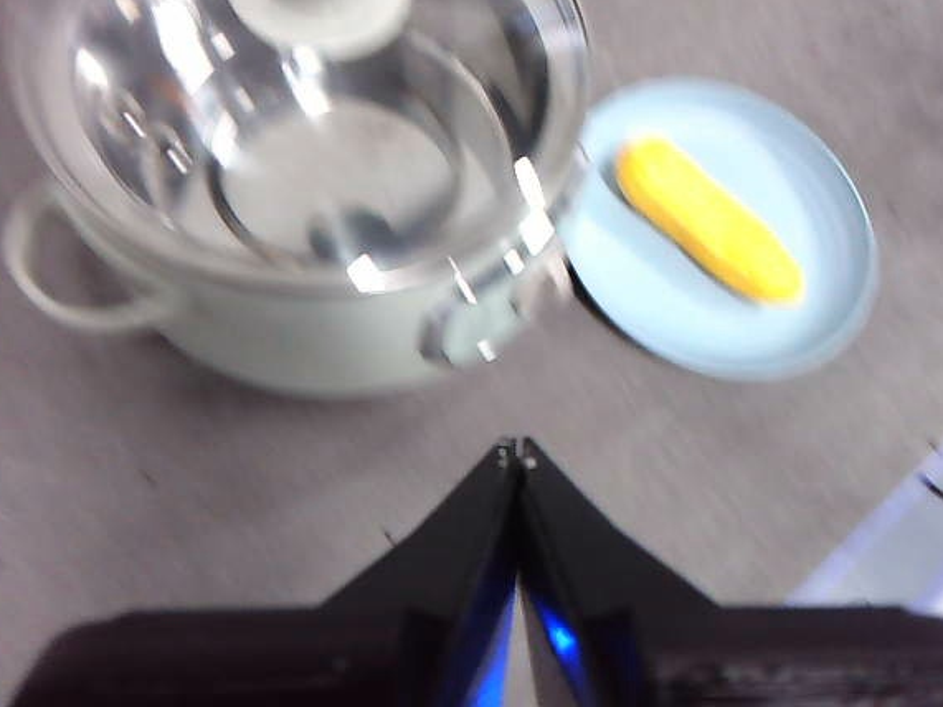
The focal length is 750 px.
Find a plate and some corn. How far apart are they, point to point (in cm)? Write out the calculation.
Plate: at (801, 327), depth ≈ 45.6 cm
Corn: at (709, 218), depth ≈ 45.4 cm
Difference in the image plane ≈ 8.7 cm
Depth difference = 45.6 − 45.4 = 0.2 cm
Straight-line distance = √(difference in the image plane² + depth difference²) = √(8.7² + 0.2²) = 8.7 cm
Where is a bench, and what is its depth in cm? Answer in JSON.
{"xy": [174, 493], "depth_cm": 38.1}
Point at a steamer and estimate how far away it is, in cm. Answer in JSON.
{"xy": [289, 311], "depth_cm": 29.7}
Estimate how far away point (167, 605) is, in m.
0.36
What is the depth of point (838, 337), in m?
0.45
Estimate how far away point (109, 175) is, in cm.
30.5
